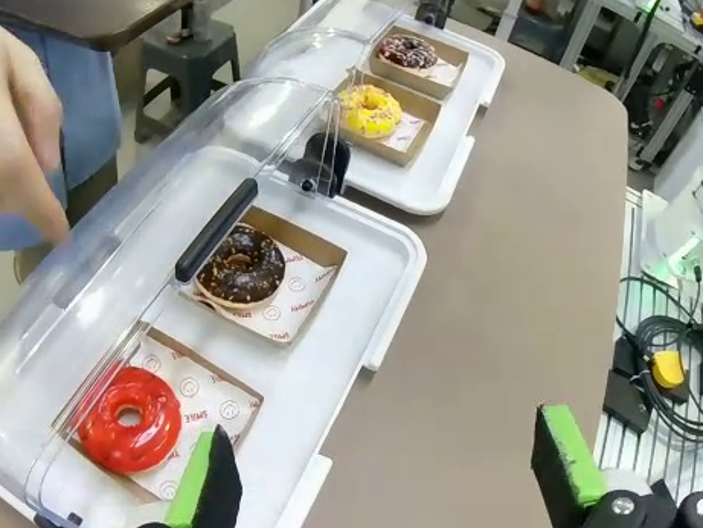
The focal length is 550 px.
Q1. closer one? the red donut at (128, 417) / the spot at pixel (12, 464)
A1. spot at pixel (12, 464)

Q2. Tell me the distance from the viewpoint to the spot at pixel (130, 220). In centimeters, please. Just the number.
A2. 37.4

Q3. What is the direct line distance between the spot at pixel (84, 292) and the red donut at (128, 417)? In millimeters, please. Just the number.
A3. 152

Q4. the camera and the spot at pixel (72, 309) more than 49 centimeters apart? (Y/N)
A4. N.

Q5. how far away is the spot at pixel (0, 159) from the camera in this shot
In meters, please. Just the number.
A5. 0.205

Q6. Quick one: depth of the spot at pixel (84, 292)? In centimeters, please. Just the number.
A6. 33.4

